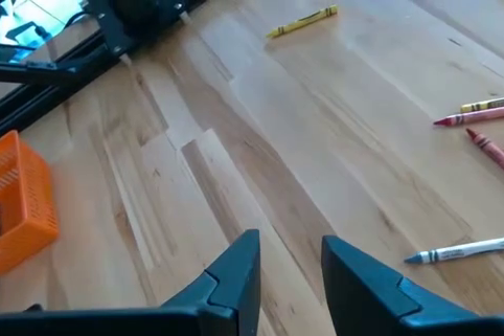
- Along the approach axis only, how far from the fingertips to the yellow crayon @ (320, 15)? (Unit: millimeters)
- 364 mm
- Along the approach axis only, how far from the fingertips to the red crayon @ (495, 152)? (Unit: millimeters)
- 174 mm
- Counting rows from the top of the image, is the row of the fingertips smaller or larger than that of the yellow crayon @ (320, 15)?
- larger
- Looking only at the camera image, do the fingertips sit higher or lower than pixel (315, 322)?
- higher
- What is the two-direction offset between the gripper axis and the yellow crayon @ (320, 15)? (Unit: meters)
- right: 0.053 m, up: 0.109 m
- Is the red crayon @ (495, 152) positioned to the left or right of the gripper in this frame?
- right
